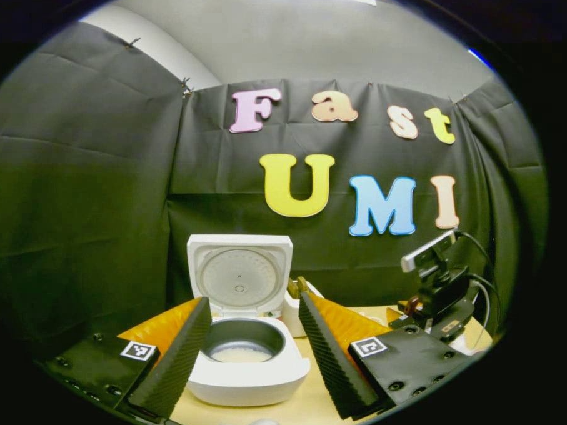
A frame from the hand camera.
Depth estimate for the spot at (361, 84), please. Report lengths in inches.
Around 36.6in.
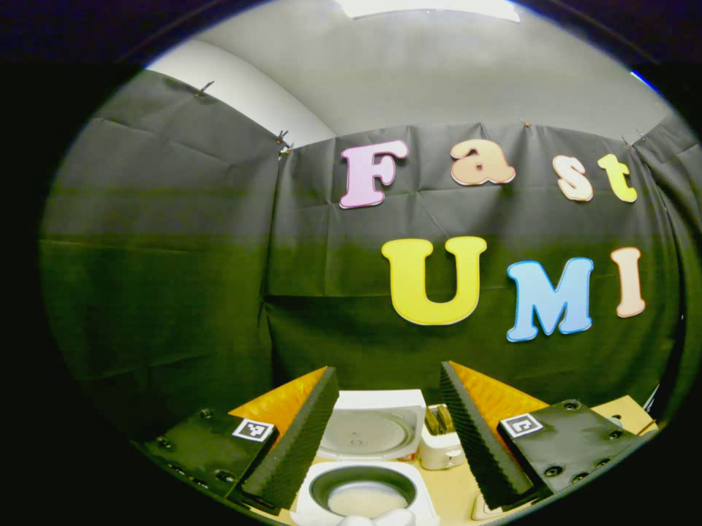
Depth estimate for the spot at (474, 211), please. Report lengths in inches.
Around 28.9in.
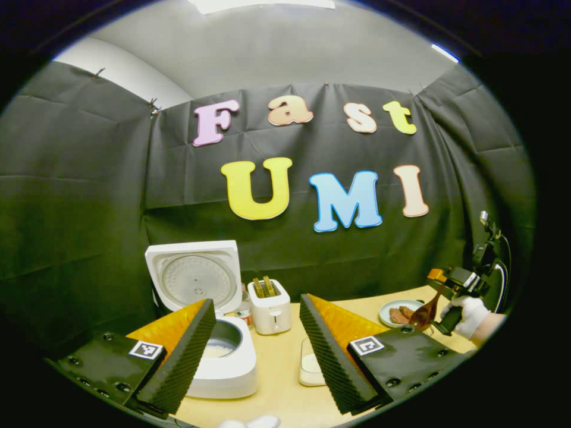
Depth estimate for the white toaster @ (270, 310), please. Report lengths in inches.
Around 21.8in.
